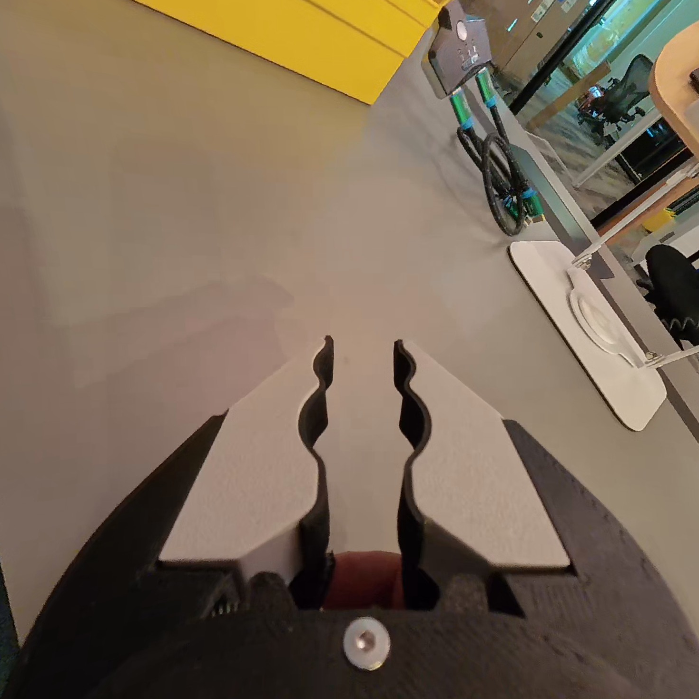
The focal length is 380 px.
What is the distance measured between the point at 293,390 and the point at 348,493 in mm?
89

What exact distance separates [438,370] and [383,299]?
0.151 m

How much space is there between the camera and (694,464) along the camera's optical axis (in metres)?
0.385

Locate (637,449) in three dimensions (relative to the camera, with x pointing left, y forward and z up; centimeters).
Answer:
(-26.6, 33.5, -9.4)

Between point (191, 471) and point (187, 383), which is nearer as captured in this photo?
point (191, 471)

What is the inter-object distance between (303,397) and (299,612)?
0.182ft

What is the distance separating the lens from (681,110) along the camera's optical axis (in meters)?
0.312

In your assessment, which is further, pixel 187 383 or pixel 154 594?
pixel 187 383

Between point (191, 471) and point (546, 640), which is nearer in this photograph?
point (546, 640)

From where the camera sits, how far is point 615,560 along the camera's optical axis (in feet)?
0.194

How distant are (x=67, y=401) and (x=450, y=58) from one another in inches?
16.36

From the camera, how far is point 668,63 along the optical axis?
0.323 meters

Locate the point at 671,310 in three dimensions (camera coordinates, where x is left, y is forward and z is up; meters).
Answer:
(-1.242, 1.444, 0.143)

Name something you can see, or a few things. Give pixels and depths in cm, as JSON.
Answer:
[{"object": "switch", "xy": [458, 51], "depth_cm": 37.1}]

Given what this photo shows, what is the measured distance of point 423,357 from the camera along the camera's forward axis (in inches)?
4.65

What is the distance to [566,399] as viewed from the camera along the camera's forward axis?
31.5 cm

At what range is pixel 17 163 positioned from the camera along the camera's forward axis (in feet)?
0.578

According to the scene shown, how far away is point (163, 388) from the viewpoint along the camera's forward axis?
0.156 metres
